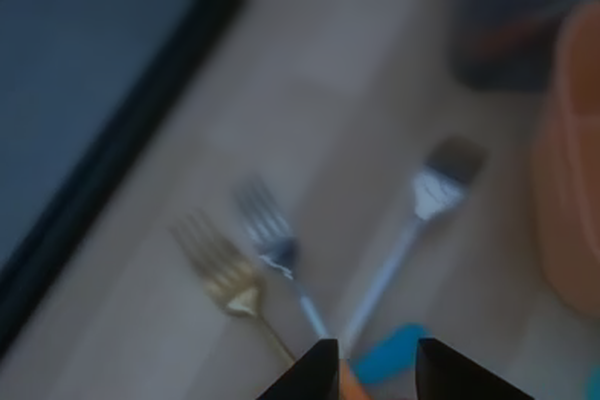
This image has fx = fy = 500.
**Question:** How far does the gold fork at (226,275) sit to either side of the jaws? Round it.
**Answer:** Left by 3 inches

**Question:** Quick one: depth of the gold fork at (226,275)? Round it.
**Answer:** 11 inches

